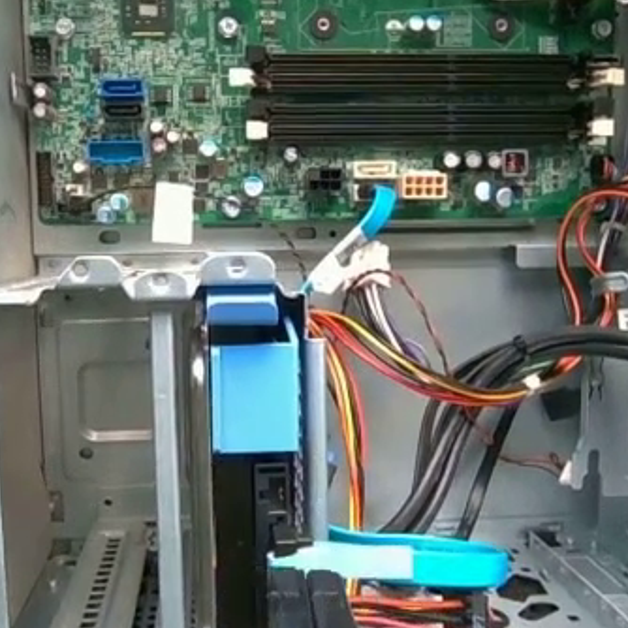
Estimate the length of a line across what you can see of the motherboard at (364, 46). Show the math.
Actual size ≈ 24.9 cm
Edge pixels: (31, 46), (612, 46)
Apparent size = 612 - 31 = 581 px
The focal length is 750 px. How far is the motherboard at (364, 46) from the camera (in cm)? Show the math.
Distance = focal length * actual size / apparent size = 750 * 24.9 / 581 = 32.1 cm
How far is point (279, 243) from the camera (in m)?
0.332
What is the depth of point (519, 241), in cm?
34.1
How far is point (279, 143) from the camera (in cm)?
31.8
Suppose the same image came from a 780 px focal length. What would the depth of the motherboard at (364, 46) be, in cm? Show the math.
Distance = focal length * actual size / apparent size = 780 * 24.9 / 581 = 33.4 cm
